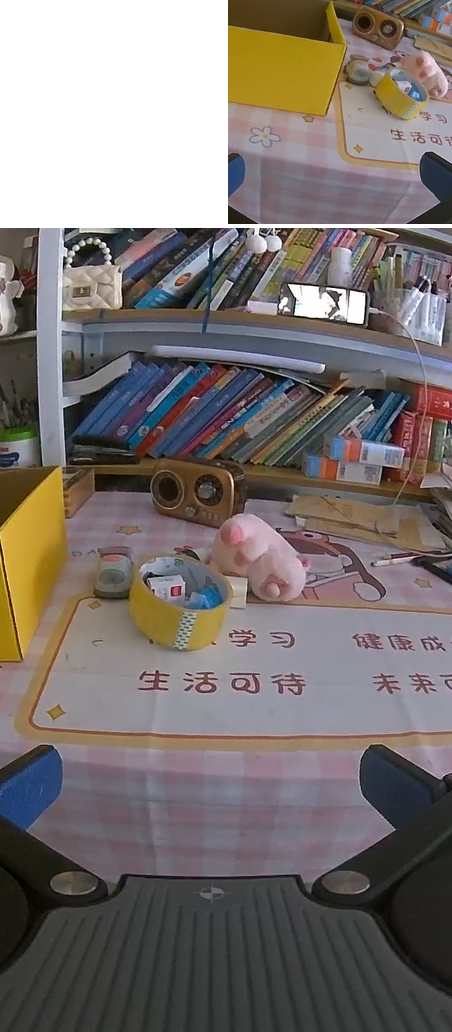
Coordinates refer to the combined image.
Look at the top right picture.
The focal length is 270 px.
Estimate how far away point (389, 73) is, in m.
0.45
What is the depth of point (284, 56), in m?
0.34
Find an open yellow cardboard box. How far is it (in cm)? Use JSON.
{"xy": [257, 61], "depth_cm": 33.9}
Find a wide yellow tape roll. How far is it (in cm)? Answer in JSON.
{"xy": [402, 98], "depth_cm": 43.1}
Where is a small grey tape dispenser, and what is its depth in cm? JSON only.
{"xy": [358, 70], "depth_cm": 49.3}
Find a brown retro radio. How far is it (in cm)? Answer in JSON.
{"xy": [378, 26], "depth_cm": 68.8}
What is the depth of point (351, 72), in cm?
49.9
